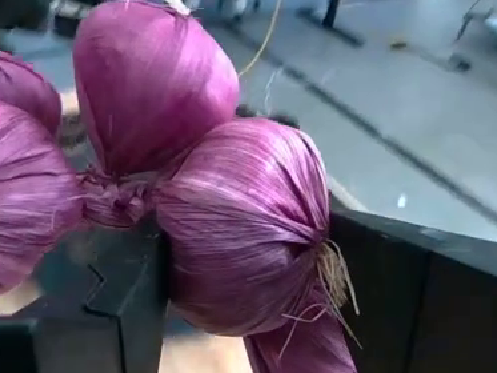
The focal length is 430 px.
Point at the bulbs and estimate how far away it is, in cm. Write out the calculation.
Pixel: (100, 165)
Opposite edges: (79, 100), (228, 59)
Size in the image = √((228 - 79)² + (100 - 59)²) = 155 px
True size ≈ 3.9 cm
Distance from the camera = focal length · true size / size in the image = 430 · 3.9 / 155 = 10.8 cm
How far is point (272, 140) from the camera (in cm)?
9.7
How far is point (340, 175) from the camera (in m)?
1.96
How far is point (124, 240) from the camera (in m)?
0.08
